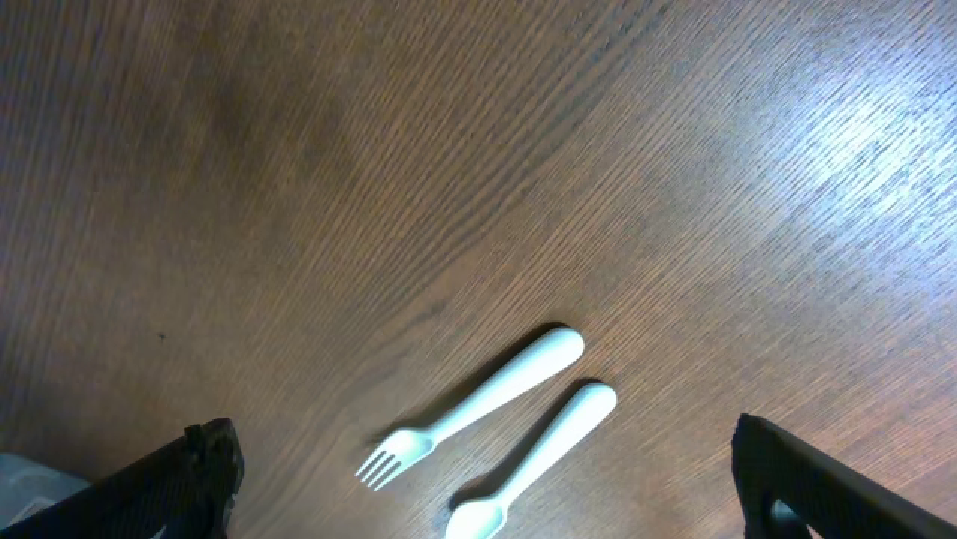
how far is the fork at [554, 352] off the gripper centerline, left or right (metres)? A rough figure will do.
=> 0.04m right or so.
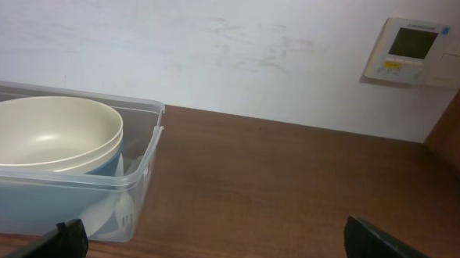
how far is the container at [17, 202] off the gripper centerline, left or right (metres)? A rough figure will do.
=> 0.18m left or so.
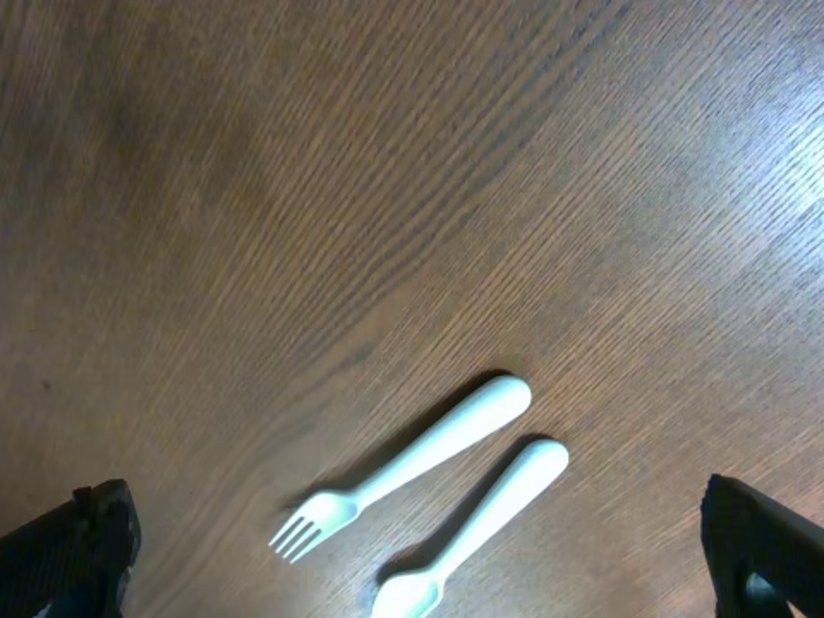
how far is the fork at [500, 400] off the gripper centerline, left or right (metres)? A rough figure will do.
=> 0.04m right or so.
